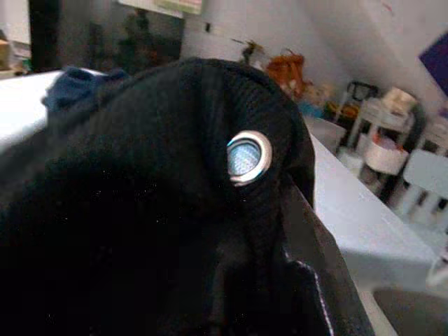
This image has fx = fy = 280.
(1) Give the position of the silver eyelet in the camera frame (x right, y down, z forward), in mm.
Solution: (6, -3, 68)
